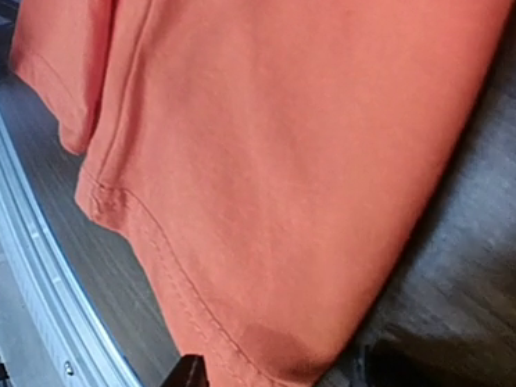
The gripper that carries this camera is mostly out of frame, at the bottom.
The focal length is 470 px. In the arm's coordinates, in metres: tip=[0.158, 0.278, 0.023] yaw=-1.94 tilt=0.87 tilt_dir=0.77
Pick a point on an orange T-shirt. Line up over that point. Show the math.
Orange T-shirt: pixel (293, 74)
Where the gripper would land: (299, 368)
Offset right in the picture ≈ -0.002 m
Offset up in the picture ≈ 0.064 m
Picture right, in the arm's axes = (cos(yaw), sin(yaw)) = (cos(-1.94), sin(-1.94)) = (-0.361, -0.933)
Picture up, in the arm's axes = (-sin(yaw), cos(yaw)) = (0.933, -0.361)
Move = offset right × picture right + offset up × picture up = -0.002 × (-0.361, -0.933) + 0.064 × (0.933, -0.361) = (0.060, -0.021) m
Target = tip + move = (0.158, 0.278) + (0.060, -0.021) = (0.218, 0.257) m
Distance to move = √(0.060² + (-0.021)²) = 0.064 m
Lined up to begin with (within 0.02 m)? 0.064 ≥ 0.02, so no
